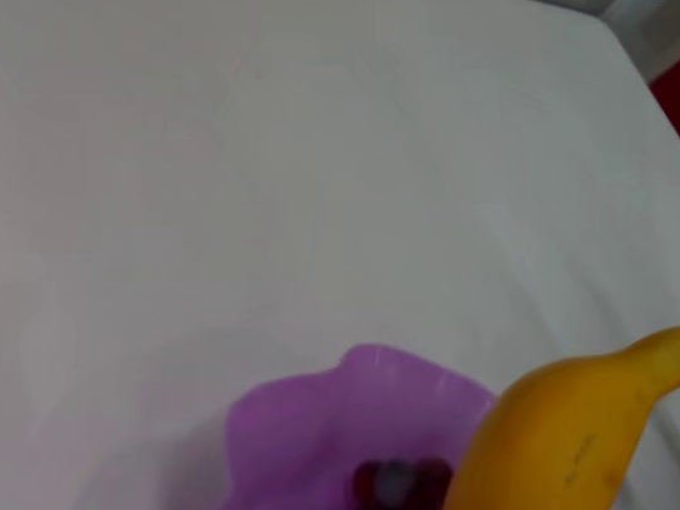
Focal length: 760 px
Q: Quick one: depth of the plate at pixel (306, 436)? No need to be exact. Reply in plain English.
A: 32 centimeters, roughly.
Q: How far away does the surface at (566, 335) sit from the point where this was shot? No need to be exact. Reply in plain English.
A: Maybe 47 centimeters.
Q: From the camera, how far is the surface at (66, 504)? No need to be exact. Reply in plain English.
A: Maybe 26 centimeters.
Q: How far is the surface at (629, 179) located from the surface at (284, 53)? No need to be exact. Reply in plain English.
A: Roughly 32 centimeters.
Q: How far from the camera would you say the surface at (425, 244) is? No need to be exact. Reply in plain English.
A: Somewhere near 44 centimeters.
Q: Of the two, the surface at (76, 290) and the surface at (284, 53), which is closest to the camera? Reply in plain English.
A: Looks like the surface at (76, 290).
